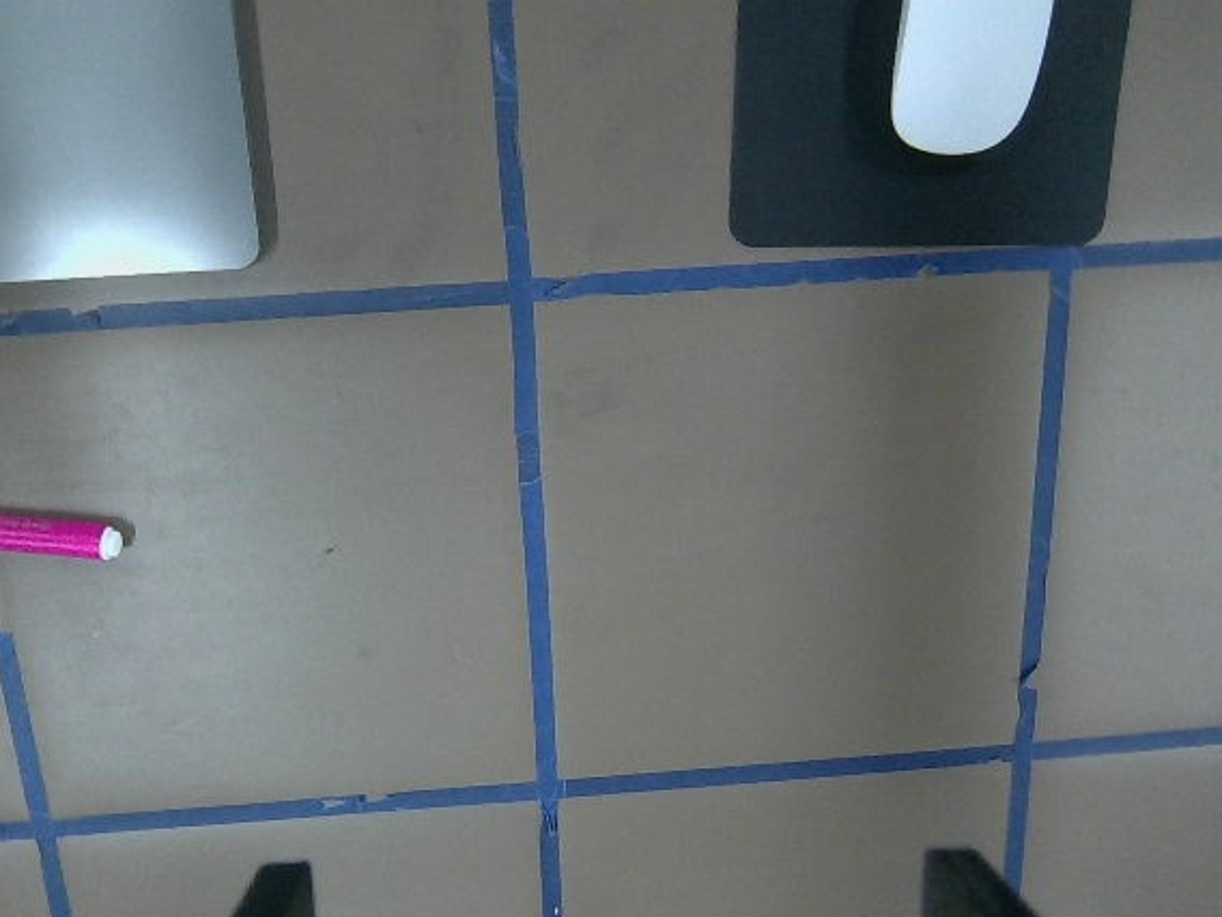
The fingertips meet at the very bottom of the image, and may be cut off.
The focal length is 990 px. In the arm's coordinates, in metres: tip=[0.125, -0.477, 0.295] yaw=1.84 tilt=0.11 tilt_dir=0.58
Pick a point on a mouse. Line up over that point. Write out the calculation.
Mouse: pixel (967, 65)
Spot straight below the gripper: (543, 513)
Offset right in the picture ≈ 0.170 m
Offset up in the picture ≈ 0.185 m
Picture right, in the arm's axes = (cos(yaw), sin(yaw)) = (cos(1.84), sin(1.84)) = (-0.266, 0.964)
Picture up, in the arm's axes = (-sin(yaw), cos(yaw)) = (-0.964, -0.266)
Move = offset right * picture right + offset up * picture up = 0.170 * (-0.266, 0.964) + 0.185 * (-0.964, -0.266) = (-0.224, 0.115) m
New position = tip + move = (0.125, -0.477) + (-0.224, 0.115) = (-0.099, -0.362) m
Length of the move = sqrt((-0.224)^2 + 0.115^2) = 0.252 m
Lined up before moving (within 0.02 m)? 0.252 >= 0.02, so no
